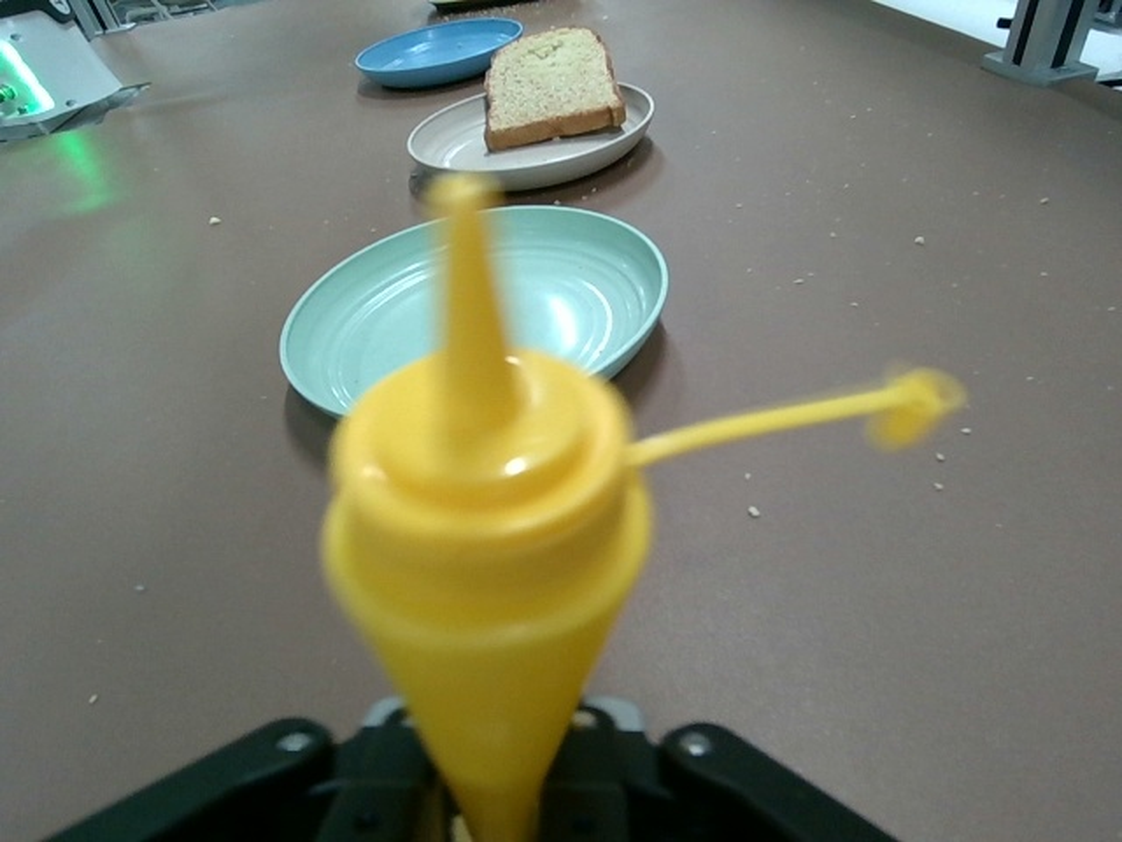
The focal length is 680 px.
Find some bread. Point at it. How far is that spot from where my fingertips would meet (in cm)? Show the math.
Where the fingertips would meet: pixel (520, 670), depth ≈ 16.4 cm
Bread: pixel (551, 86), depth ≈ 56.4 cm
Ahead = object depth - fingertip depth = 56.4 - 16.4 = 40.0 cm
Right of the fingertips ≈ -0.1 cm
Down from the fingertips ≈ -34.1 cm
Distance = sqrt(ahead^2 + right^2 + down^2) = sqrt(40.0^2 + (-0.1)^2 + (-34.1)^2) = 52.6 cm
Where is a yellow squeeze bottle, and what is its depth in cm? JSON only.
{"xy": [488, 525], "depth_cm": 8.2}
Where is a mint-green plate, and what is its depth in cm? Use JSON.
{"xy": [582, 279], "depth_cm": 38.1}
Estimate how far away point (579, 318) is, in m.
0.356
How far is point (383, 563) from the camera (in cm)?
8.4
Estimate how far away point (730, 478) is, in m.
0.269
